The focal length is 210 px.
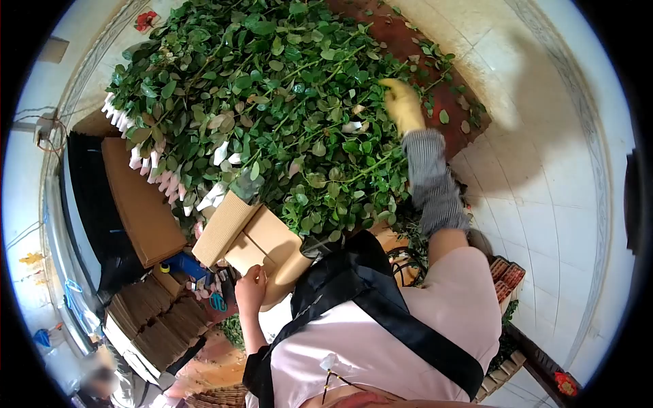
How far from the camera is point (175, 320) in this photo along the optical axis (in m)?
0.530

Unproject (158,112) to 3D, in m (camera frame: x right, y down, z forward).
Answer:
(-0.442, -0.243, 0.393)

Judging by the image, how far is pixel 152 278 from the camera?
0.592 m

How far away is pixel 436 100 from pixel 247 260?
0.803 meters

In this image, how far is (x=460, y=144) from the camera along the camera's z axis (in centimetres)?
59.8

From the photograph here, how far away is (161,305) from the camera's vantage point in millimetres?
523

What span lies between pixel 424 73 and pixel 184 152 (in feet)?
2.700

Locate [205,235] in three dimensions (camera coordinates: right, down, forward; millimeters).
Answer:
(-299, 83, 468)

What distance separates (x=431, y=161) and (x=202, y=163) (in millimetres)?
598

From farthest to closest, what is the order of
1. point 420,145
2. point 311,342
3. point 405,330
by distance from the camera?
1. point 420,145
2. point 311,342
3. point 405,330

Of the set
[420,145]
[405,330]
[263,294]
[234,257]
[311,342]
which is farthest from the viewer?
[234,257]

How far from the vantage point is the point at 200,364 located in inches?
63.68

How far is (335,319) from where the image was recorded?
24.5cm

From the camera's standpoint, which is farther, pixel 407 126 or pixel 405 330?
pixel 407 126

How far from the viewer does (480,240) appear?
1284 mm

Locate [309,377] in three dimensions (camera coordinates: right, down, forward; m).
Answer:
(-0.015, 0.211, 0.186)

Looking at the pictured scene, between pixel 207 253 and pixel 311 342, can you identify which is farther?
pixel 207 253

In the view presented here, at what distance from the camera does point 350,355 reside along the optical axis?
0.188m

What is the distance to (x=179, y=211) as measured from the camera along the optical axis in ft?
2.103

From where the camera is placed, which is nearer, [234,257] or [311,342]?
[311,342]

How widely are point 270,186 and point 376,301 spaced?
1.512ft

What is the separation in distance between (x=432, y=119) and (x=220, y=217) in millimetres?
709

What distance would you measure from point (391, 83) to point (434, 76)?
351mm
